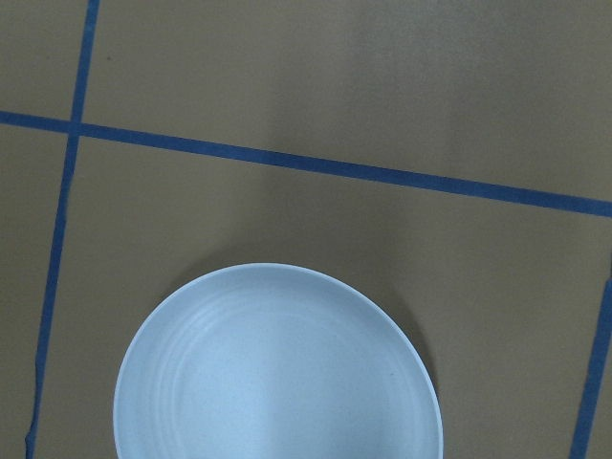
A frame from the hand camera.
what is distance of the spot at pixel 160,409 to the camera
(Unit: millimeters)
320 millimeters

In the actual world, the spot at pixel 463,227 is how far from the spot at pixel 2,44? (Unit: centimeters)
38.0 centimeters

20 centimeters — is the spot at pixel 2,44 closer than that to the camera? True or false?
false

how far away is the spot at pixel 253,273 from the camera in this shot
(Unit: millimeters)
297 millimeters

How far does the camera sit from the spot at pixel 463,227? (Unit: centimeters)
29.9 centimeters

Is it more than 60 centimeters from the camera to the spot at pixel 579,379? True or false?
false

